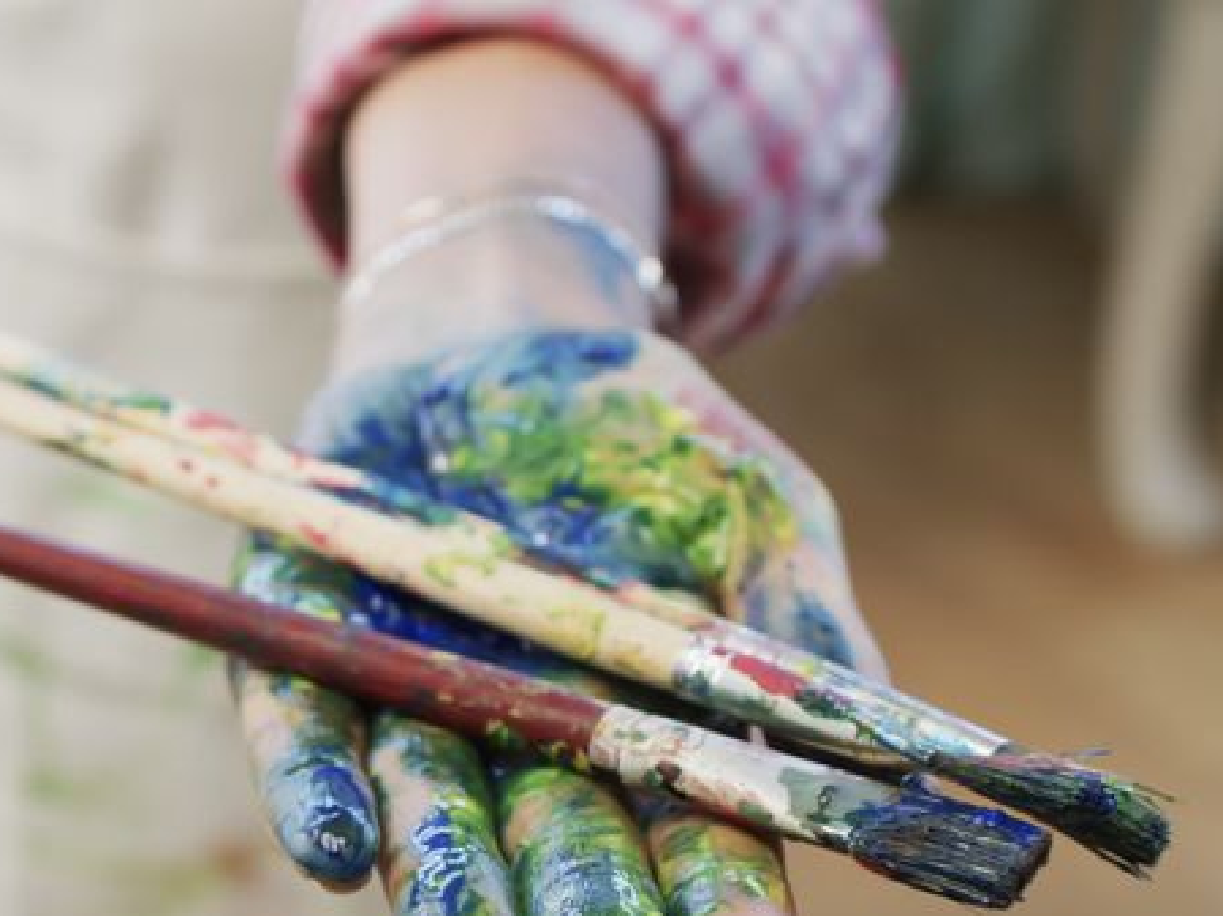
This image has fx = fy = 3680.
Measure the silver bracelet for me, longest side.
6.8 centimeters
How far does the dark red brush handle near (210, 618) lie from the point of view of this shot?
75.7 centimeters
